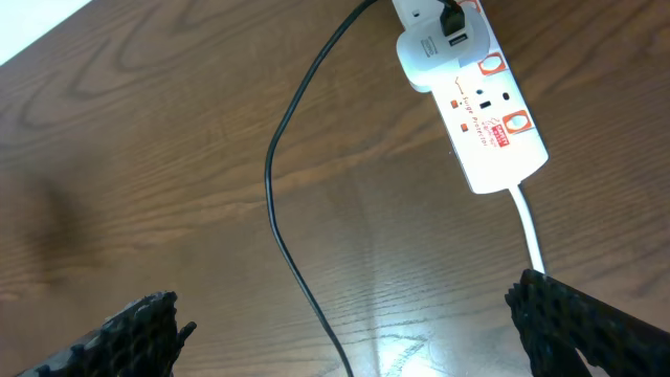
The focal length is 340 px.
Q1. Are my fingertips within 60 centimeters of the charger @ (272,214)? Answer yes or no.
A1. yes

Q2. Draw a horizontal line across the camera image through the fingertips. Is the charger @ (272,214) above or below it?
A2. above

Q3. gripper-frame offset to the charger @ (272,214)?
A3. left by 6.6 centimeters, down by 10.9 centimeters, forward by 25.2 centimeters

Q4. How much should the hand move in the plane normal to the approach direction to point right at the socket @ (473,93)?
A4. right by 11.9 centimeters, up by 2.4 centimeters

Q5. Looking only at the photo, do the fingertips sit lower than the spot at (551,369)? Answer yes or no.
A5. no

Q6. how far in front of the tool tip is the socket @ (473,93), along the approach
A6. roughly 22.4 centimeters

